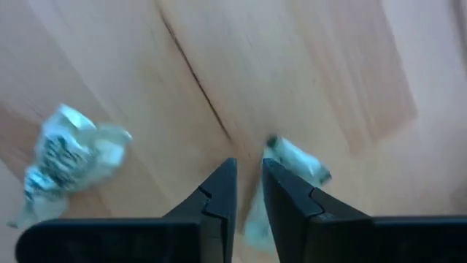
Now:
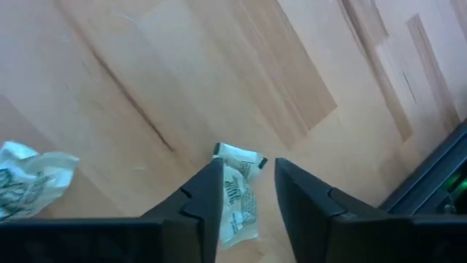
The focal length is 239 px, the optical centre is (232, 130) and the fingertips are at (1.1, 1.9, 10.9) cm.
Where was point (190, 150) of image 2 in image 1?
[249, 142]
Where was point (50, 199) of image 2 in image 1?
[99, 175]
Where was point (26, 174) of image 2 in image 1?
[79, 144]
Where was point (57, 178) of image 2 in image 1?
[108, 154]
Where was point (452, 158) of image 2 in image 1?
out of view
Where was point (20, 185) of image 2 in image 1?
[72, 156]
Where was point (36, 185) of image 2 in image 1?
[86, 159]
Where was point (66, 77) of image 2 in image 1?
[130, 42]
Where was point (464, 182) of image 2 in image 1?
out of view
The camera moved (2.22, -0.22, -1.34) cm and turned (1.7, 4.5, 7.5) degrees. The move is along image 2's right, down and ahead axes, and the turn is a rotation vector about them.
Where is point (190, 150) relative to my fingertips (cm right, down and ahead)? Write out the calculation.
Match in image 1: (249, 142)
Lens distortion: small
Without the rotation = (249, 142) rotated by (-1.7, -4.5, -7.5) degrees = (232, 148)
Parallax in x = 232 − 190 = 42 px
Pixels from centre = 232 − 232 = 0 px
Depth = (focal length × move right − pixels from centre × move ahead) / parallax = (239 × 2.22 − 0 × (-1.34)) / 42 = (530.58 − 0) / 42 = 530.58 / 42 = 12.6 cm
Right of the camera = (x − centre x) × depth / focal length = (190 − 232) × 12.6 / 239 = -2.2 cm
Down from the camera = (y − centre y) × depth / focal length = (150 − 130) × 12.6 / 239 = 1.1 cm
From the fingertips = (right, down, depth) − fingertips = (-2.2, 1.1, 12.6) − (1.1, 1.9, 10.9) = (-3.3, -0.8, 1.7) cm
Is that point where the fingertips would close? no
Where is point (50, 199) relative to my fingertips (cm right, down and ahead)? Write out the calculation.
Match in image 1: (99, 175)
Lens distortion: small
Without the rotation = (99, 175) rotated by (-1.7, -4.5, -7.5) degrees = (80, 204)
Parallax in x = 80 − 50 = 30 px
Pixels from centre = 80 − 232 = -152 px
Depth = (focal length × move right − pixels from centre × move ahead) / parallax = (239 × 2.22 − (-152) × (-1.34)) / 30 = (530.58 − 203.68) / 30 = 326.9 / 30 = 10.9 cm
Right of the camera = (x − centre x) × depth / focal length = (50 − 232) × 10.9 / 239 = -8.3 cm
Down from the camera = (y − centre y) × depth / focal length = (199 − 130) × 10.9 / 239 = 3.1 cm
From the fingertips = (right, down, depth) − fingertips = (-8.3, 3.1, 10.9) − (1.1, 1.9, 10.9) = (-9.4, 1.2, 0.0) cm
Is that point where the fingertips would close? no
